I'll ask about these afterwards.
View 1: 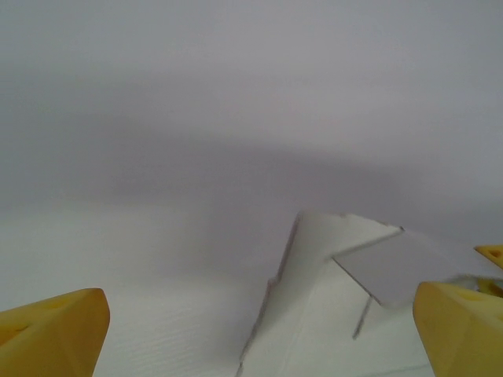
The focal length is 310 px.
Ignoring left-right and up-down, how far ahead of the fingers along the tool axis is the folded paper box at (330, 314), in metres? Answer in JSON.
{"result_m": 0.106}
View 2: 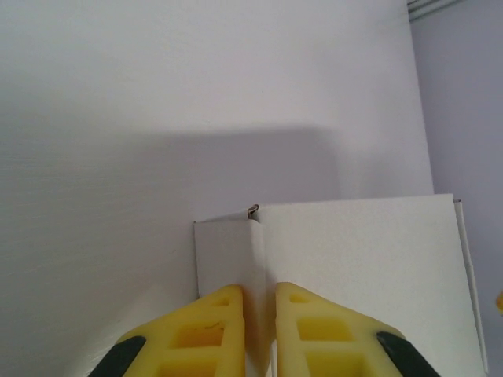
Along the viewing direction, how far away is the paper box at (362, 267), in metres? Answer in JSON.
{"result_m": 0.108}
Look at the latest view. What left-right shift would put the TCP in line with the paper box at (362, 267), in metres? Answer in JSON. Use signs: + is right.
{"right_m": 0.038}
